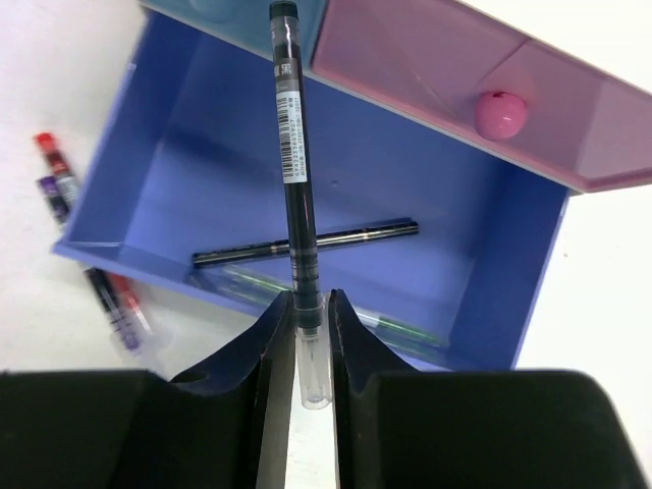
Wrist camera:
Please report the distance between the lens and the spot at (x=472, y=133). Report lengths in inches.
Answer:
Around 7.3 in
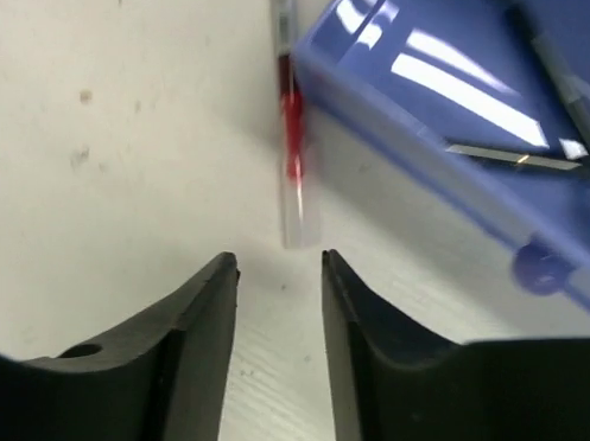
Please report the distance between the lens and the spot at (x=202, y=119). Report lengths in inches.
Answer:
Around 8.1 in
